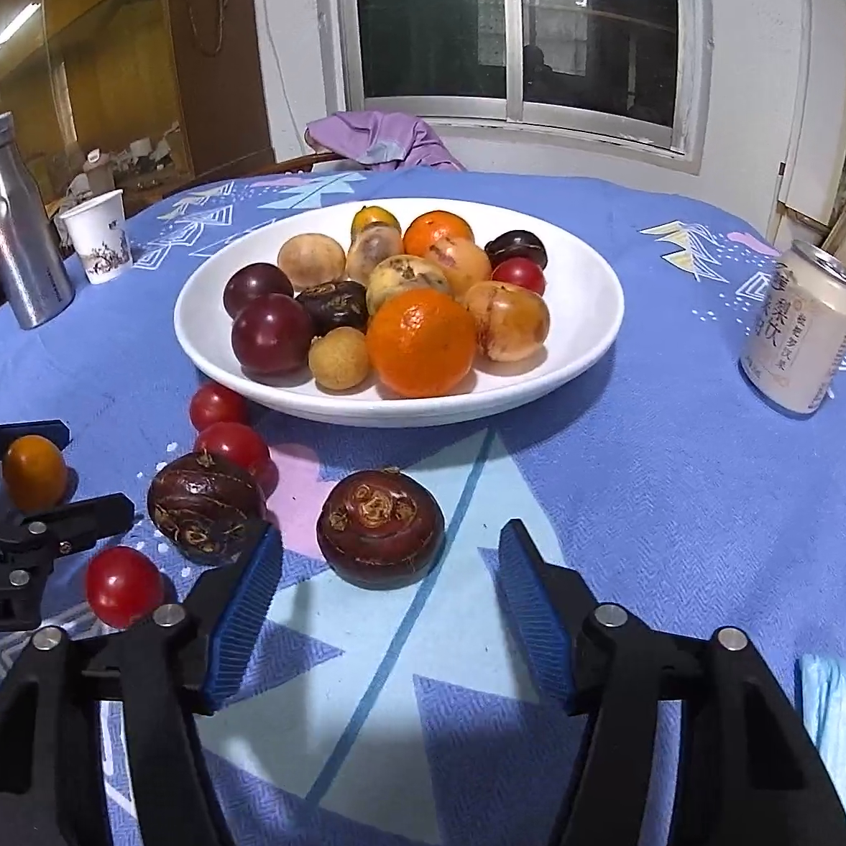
(1) With an aperture of 20 mm, is the gripper too narrow for the dark brown fruit at x=379, y=524?
a: No
b: Yes
Solution: b
(2) If the robot picked up the red tomato at x=123, y=583, which horizontal direction would it need to carry it to reach the dark brown fruit at x=379, y=524?
a: right
b: left
Solution: a
(3) Would a 90 mm gap between the fingers be wide enough for the orange fruit at x=419, y=339?
a: No
b: Yes
Solution: b
(4) The dark brown fruit at x=379, y=524 stays where it is. Does the orange fruit at x=419, y=339 need to move up or down in the image to get there?
a: up
b: down
Solution: b
(5) Relative to the red tomato at x=123, y=583, is the orange fruit at x=419, y=339 on the left or the right in the image?
a: left
b: right
Solution: b
(6) As seen in the frame, should the orange fruit at x=419, y=339 be carried up or down to reach the red tomato at x=123, y=583?
a: up
b: down
Solution: b
